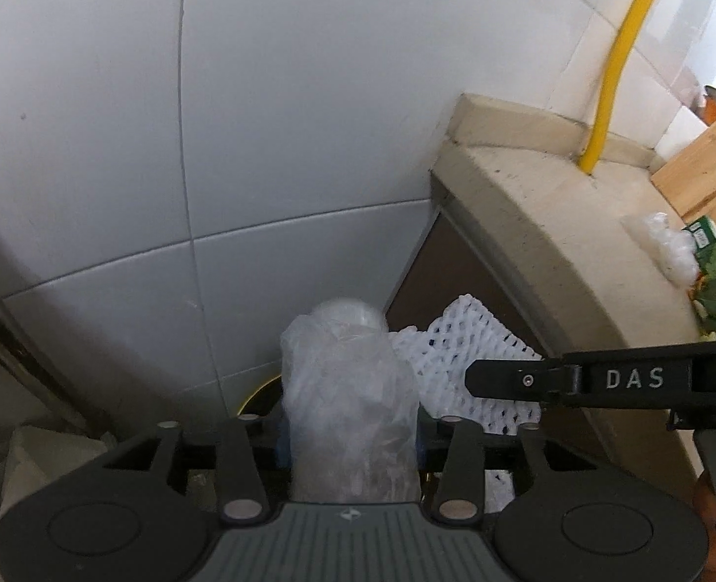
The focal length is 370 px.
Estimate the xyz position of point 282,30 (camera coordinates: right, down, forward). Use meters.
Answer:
(-0.040, -0.142, 0.158)

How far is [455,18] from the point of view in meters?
0.190

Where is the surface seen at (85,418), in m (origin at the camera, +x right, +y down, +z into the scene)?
(-0.292, 0.133, 0.294)

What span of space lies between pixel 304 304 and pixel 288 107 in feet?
0.722

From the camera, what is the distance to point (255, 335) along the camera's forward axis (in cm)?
38.4

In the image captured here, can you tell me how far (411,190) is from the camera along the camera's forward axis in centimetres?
31.8

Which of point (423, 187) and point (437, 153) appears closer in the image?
point (437, 153)

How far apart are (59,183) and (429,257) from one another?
1.090 feet

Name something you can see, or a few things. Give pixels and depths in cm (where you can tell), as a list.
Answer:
- crumpled clear plastic wrap (349, 397)
- grey tiled wall (199, 146): 19.2 cm
- beige stone counter (544, 220): 23.5 cm
- yellow pipe (612, 73): 26.2 cm
- wooden board (706, 166)

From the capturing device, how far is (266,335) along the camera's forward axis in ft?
1.287

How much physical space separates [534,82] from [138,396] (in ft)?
1.720

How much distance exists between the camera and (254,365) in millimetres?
433

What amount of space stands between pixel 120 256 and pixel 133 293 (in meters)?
0.042

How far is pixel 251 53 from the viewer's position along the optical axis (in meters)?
0.162

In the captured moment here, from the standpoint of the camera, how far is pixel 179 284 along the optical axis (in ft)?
0.880

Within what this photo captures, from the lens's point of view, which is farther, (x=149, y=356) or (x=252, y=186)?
(x=149, y=356)

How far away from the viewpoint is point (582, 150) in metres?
0.349
